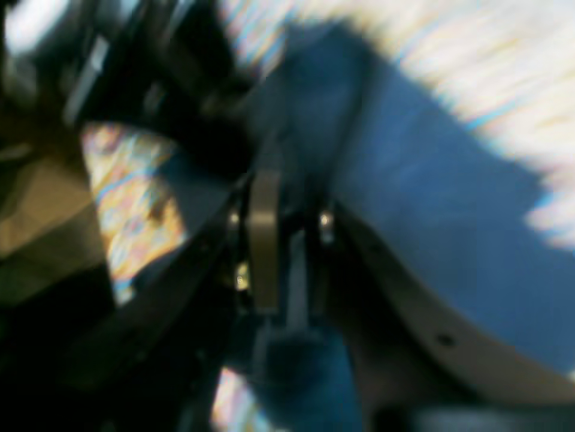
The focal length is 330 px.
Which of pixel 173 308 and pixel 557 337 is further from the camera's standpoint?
pixel 557 337

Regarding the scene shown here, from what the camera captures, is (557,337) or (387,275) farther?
(557,337)

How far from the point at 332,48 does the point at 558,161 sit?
6.55 inches

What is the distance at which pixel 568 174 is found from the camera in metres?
0.197

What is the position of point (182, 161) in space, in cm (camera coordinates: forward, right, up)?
(23.8, -7.7, 3.9)

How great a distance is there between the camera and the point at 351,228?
0.088 m

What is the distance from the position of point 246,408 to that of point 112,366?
0.577ft

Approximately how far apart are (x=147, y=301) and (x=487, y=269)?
0.606 ft

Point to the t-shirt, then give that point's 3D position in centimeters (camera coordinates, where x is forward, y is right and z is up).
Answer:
(429, 228), at (18.8, 8.1, -0.7)

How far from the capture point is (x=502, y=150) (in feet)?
0.680

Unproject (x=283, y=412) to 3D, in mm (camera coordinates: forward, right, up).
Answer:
(190, -3, -114)

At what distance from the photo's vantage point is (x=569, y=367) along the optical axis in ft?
0.570

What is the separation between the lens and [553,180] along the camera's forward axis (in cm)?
19.8

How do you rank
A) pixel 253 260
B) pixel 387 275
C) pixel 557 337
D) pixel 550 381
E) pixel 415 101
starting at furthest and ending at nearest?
pixel 415 101 > pixel 557 337 > pixel 253 260 > pixel 387 275 > pixel 550 381

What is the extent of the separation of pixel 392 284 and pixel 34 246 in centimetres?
140.9

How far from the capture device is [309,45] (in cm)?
24.7

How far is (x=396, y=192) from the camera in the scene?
0.196 metres

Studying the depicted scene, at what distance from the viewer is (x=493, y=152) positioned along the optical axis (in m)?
0.207
